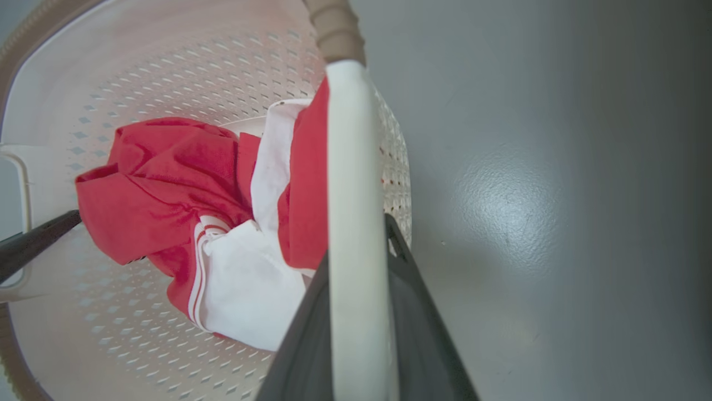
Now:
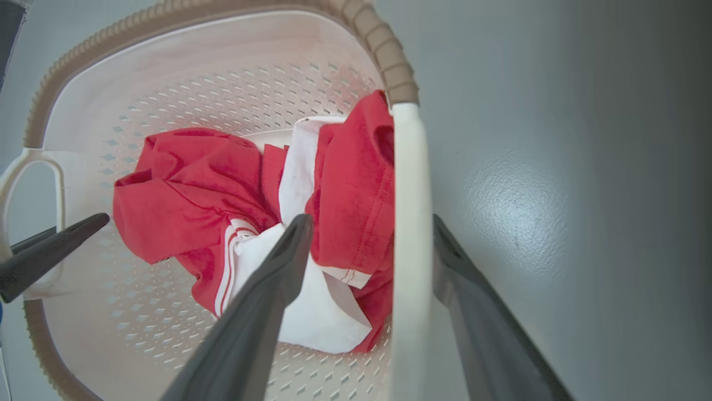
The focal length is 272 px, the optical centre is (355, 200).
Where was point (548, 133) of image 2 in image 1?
[542, 126]
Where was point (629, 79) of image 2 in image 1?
[628, 69]
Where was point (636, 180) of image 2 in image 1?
[632, 175]
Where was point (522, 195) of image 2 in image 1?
[514, 190]
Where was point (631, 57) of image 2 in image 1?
[631, 45]
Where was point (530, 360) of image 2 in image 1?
on the gripper
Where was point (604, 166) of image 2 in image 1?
[600, 160]
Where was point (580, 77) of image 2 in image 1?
[577, 67]
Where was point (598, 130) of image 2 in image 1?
[595, 122]
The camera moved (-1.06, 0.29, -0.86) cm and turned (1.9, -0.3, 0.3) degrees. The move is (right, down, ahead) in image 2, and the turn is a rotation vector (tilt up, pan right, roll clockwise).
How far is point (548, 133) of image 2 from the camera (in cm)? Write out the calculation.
Same point in image 1: (542, 126)
Lens distortion: small
With the camera's turn undone = (542, 126) rotated by (-1.9, 0.3, -0.3) degrees = (542, 134)
Disparity in x = 542 − 548 = -6 px, too small to triangulate
Depth ≈ 22.7 cm
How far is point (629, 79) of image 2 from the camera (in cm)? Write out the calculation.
Same point in image 1: (628, 69)
Lens distortion: too large to triangulate
Depth ≈ 20.3 cm
